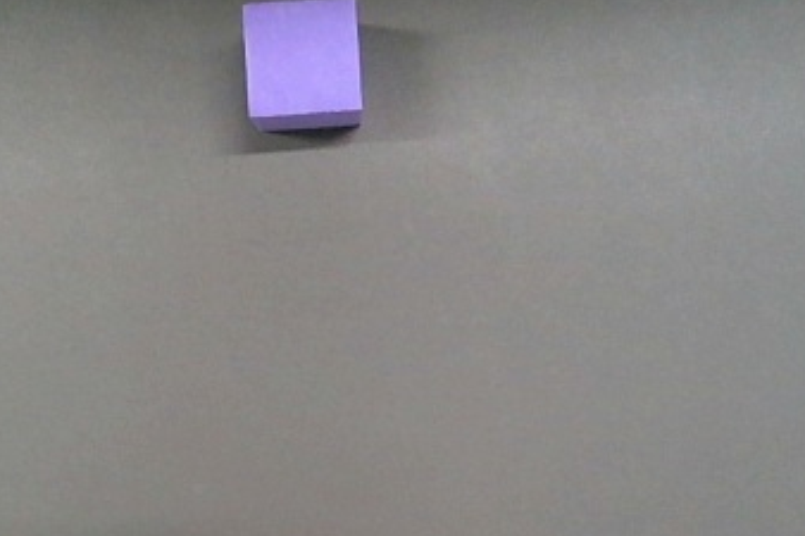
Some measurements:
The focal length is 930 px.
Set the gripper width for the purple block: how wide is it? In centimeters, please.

Around 6.0 centimetres

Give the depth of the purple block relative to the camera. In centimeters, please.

Around 49.5 centimetres

